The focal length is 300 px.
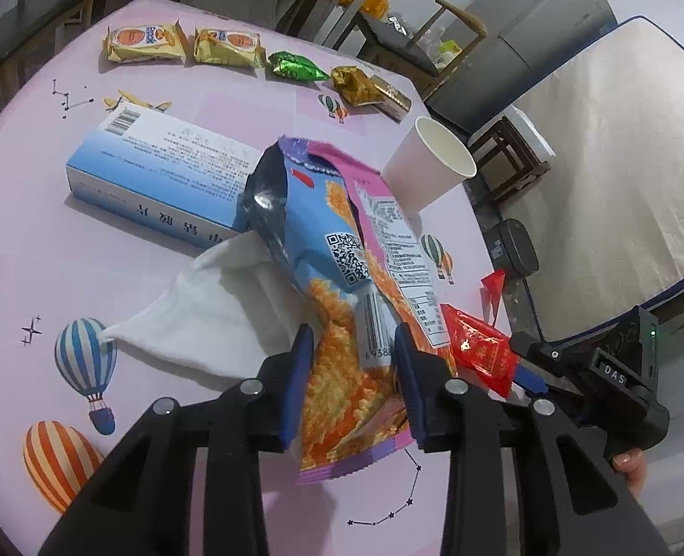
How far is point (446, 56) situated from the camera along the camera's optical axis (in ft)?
4.445

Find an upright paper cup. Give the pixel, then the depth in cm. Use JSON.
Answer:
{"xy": [426, 165], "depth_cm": 21.8}

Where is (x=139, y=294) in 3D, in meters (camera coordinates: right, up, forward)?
(-0.115, -0.011, 0.140)

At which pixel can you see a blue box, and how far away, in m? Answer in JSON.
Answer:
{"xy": [161, 170], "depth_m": 0.142}

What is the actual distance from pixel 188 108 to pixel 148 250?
145 mm

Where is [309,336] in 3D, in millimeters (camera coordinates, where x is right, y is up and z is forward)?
(-12, -22, 110)

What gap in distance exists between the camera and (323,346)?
0.111 m

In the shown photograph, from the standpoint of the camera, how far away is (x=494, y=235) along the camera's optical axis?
1185mm

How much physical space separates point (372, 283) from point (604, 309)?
1550 mm

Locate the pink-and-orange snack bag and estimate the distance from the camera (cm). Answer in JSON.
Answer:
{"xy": [349, 252], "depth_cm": 12.1}

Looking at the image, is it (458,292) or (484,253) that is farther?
(484,253)

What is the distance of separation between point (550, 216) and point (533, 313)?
534mm

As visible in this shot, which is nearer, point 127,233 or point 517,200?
point 127,233

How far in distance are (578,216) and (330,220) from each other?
1.599 meters

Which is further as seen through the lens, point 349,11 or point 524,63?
point 524,63

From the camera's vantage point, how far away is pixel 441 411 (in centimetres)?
7.2

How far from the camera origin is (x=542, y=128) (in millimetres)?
1277

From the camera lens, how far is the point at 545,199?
1.298 meters

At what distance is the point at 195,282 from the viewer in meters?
0.153

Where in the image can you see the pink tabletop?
[31, 223]

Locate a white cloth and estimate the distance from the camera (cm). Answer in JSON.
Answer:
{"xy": [209, 319], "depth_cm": 15.2}

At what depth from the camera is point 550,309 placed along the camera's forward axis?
4.173 ft
